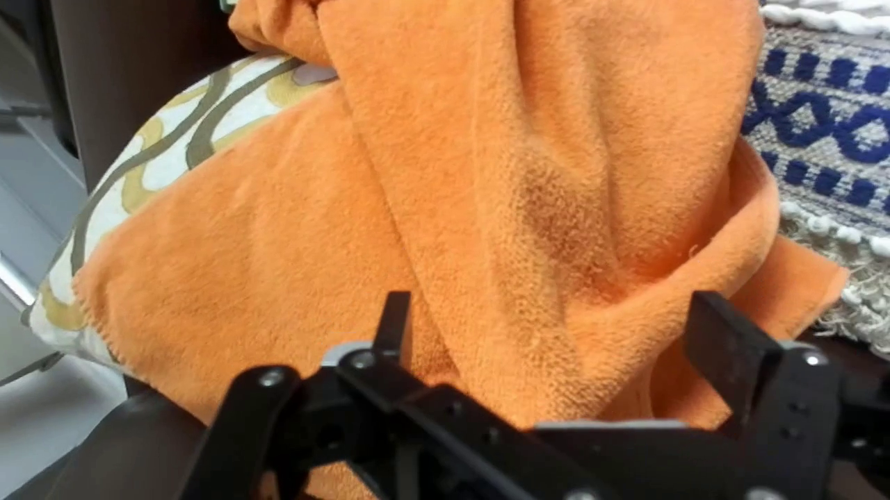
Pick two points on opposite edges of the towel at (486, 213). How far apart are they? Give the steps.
True size ≈ 37.3 cm
Opposite edges: (136, 213), (777, 213)
Apparent size = 777 - 136 = 641 px
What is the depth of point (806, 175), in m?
0.371
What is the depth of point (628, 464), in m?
0.086
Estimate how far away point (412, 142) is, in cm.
24.3
